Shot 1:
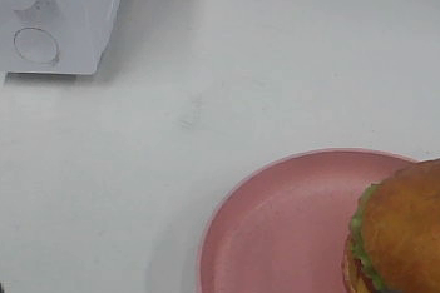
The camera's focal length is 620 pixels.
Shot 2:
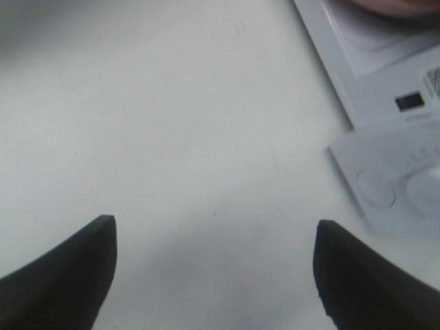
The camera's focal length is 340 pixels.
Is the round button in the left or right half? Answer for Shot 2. right
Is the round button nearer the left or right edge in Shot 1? left
